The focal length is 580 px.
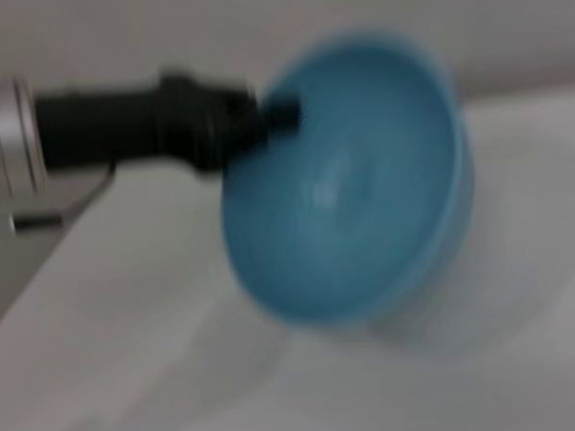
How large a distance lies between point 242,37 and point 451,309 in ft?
1.050

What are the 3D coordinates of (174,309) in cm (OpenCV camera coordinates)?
(-9.5, 7.9, 49.0)

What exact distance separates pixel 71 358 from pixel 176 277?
0.420 ft

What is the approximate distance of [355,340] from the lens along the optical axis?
0.366m

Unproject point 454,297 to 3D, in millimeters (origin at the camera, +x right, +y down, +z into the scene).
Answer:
(99, 48, 342)

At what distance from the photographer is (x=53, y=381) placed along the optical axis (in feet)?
1.749

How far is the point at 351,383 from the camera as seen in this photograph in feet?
1.148

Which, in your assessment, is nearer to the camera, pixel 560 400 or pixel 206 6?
pixel 560 400

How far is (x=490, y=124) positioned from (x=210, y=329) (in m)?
0.258

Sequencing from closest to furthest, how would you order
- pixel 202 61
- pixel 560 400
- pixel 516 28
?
pixel 560 400 → pixel 516 28 → pixel 202 61

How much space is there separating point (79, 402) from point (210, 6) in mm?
357

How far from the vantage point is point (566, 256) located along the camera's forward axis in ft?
1.030

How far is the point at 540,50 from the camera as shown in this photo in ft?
1.356

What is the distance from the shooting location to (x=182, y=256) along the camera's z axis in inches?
20.72

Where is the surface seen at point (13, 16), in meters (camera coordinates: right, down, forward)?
(-0.296, -0.215, 0.635)

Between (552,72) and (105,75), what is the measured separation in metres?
0.470

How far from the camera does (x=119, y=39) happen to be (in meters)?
0.602

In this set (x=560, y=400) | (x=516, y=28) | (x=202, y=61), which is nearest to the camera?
(x=560, y=400)

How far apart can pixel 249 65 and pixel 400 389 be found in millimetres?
350

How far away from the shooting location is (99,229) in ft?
2.168

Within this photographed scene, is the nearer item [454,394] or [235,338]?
[454,394]

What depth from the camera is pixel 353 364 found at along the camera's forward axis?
357mm

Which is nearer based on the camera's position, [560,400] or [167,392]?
[560,400]
